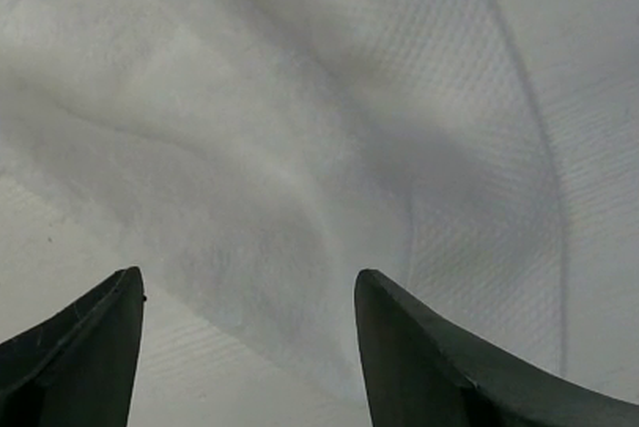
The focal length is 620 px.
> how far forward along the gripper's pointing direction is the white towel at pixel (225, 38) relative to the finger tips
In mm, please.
153
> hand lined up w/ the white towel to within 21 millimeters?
No.
